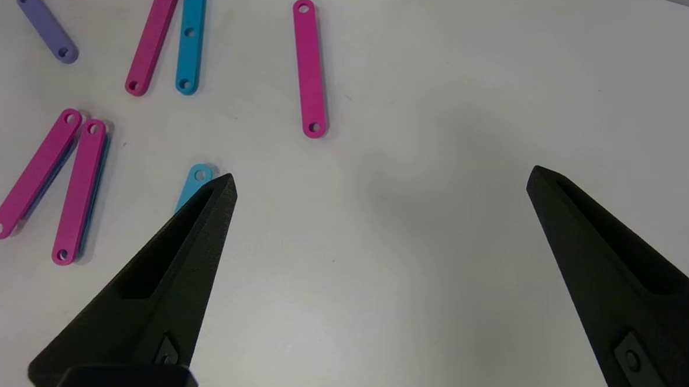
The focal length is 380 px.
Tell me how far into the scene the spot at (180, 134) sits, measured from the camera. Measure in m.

0.350 m

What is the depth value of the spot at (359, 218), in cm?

32.6 cm

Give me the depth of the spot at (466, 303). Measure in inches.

12.1 in

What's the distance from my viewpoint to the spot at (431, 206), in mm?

324 mm

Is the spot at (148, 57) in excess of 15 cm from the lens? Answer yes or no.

Yes

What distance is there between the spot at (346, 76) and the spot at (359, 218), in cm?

13.0 cm

